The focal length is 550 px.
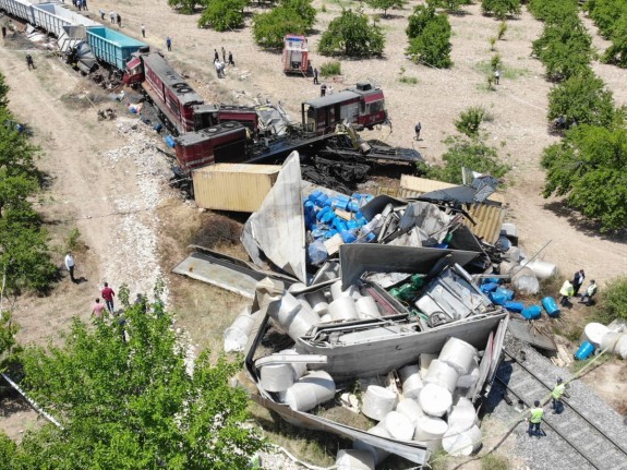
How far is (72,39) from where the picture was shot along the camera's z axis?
120 ft

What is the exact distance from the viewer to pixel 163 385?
9.62 metres

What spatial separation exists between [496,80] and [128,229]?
27405mm

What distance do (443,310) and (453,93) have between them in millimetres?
22783

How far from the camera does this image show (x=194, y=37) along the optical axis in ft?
140

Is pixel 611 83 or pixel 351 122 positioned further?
pixel 611 83

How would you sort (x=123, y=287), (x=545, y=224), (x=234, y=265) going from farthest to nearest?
(x=545, y=224) → (x=234, y=265) → (x=123, y=287)

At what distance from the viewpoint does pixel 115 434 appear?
894cm

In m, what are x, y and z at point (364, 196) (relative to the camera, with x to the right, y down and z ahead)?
(1.98, -1.48, 21.43)

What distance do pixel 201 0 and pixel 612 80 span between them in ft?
110

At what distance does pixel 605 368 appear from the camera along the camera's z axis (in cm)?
1641

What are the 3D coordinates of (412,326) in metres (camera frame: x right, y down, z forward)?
(2.70, 2.50, 15.13)

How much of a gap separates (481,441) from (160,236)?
44.1 feet

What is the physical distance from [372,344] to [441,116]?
70.1 feet

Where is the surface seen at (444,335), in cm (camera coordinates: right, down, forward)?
(349, 268, 1487)

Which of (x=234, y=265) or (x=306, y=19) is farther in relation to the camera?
(x=306, y=19)

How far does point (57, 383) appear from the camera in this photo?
972cm

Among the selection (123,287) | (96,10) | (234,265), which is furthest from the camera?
(96,10)

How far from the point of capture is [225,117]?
2481 centimetres

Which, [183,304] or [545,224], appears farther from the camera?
[545,224]

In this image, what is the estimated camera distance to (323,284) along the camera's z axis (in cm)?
1670

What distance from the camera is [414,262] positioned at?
55.2 feet

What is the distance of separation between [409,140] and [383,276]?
13.3m
